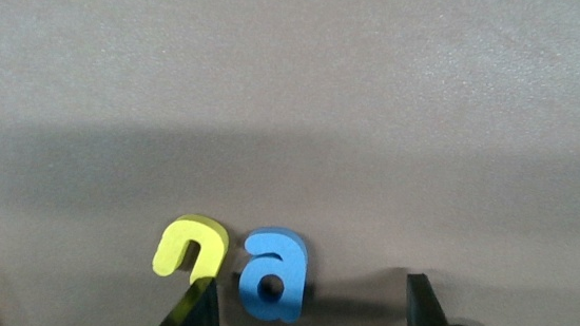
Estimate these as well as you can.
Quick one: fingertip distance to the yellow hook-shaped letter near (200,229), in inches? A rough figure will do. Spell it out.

two inches

